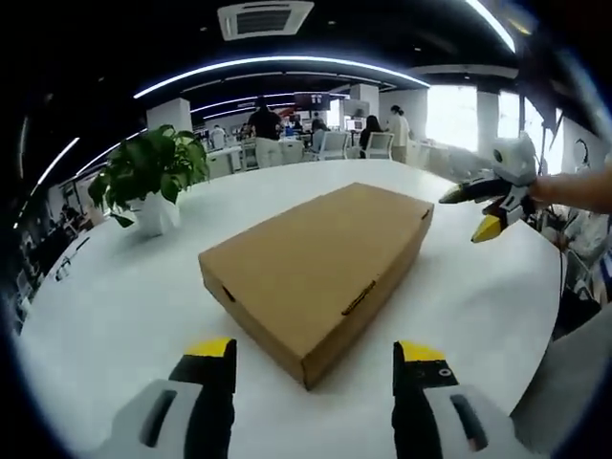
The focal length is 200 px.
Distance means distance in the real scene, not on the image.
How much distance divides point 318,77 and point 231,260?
241.01 inches

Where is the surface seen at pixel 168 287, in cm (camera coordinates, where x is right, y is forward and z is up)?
(-25.0, 27.3, -6.4)

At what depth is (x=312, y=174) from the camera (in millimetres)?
793

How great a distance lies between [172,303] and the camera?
244mm

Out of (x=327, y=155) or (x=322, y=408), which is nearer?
(x=322, y=408)

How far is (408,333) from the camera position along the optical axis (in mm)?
200

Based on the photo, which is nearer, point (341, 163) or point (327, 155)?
point (341, 163)

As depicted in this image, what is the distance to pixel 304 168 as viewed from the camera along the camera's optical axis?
0.898 meters

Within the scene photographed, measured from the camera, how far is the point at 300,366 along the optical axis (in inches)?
4.27

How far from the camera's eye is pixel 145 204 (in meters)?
0.366

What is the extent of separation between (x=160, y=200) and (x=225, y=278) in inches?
16.89

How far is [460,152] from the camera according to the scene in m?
2.939

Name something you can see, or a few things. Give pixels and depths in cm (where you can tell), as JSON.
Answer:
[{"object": "shoe box", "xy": [316, 263], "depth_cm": 16.9}, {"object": "potted plant", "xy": [153, 177], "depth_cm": 33.6}, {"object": "large round white table", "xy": [115, 316]}]

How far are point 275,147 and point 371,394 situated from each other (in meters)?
2.831

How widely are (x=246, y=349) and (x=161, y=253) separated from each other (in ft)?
1.106

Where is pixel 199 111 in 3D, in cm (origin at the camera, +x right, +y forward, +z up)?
(-360.8, 437.1, 430.7)

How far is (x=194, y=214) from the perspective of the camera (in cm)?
52.5

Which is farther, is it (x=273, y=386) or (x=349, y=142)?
(x=349, y=142)
